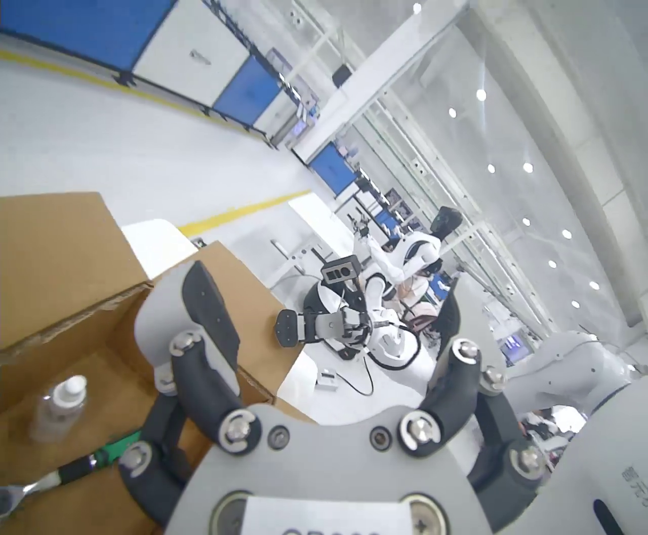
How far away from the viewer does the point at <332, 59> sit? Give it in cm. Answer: 517.1
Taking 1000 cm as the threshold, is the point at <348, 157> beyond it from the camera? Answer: no
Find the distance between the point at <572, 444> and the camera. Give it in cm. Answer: 29.4
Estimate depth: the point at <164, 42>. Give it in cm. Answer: 207.9
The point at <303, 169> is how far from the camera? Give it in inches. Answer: 239.0
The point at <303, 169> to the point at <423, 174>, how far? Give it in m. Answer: 3.197
